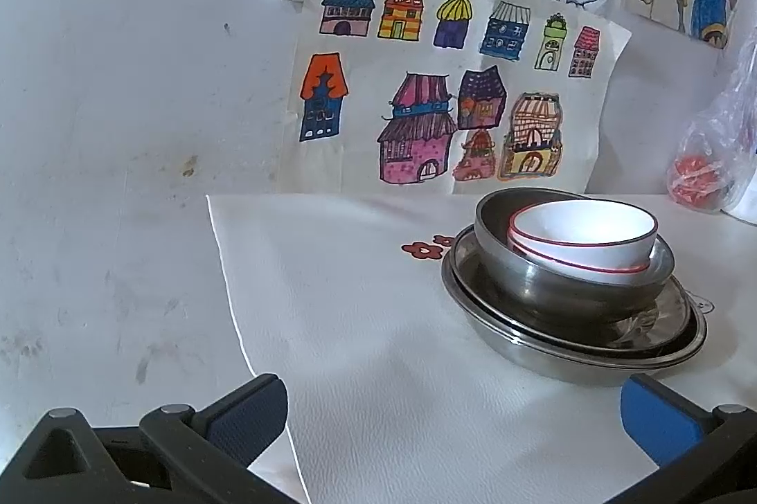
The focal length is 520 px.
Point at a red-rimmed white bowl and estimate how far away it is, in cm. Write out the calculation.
Position in the image: (565, 237)
Endpoints: (509, 222), (653, 244)
Span in the image = √((653 - 509)² + (244 - 222)²) = 146 px
True span ≈ 8.6 cm
Distance = focal length × true span / span in the image = 520 × 8.6 / 146 = 30.6 cm
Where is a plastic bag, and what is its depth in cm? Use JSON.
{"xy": [711, 169], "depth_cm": 63.3}
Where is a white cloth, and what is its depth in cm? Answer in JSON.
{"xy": [411, 419], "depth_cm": 22.1}
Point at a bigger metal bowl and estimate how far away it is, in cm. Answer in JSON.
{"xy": [542, 291], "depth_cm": 27.0}
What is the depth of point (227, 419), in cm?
10.0
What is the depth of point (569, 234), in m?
0.299
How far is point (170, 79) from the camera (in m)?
0.366
